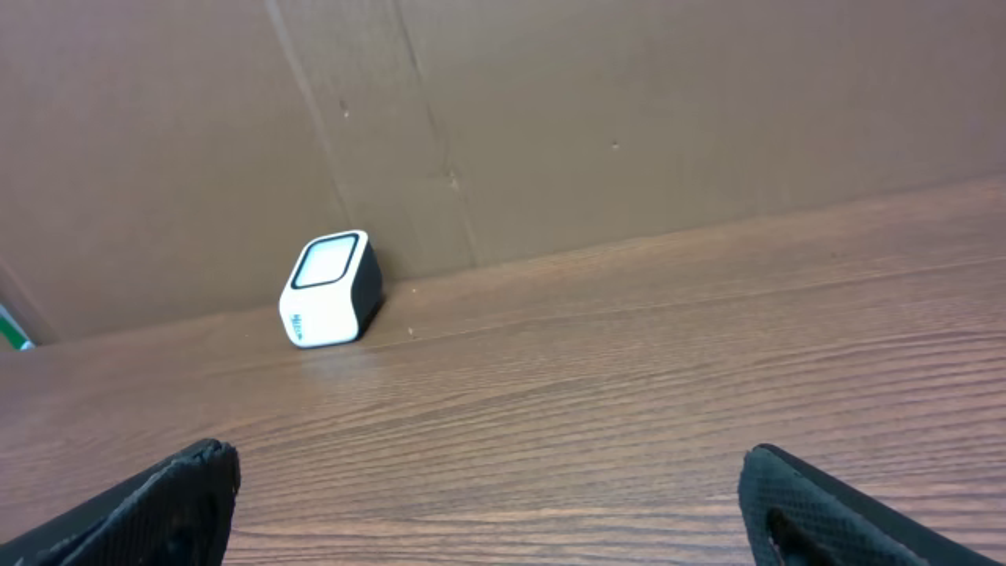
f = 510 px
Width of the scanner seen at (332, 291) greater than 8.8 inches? No.
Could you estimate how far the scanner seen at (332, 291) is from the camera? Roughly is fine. 0.55 meters.
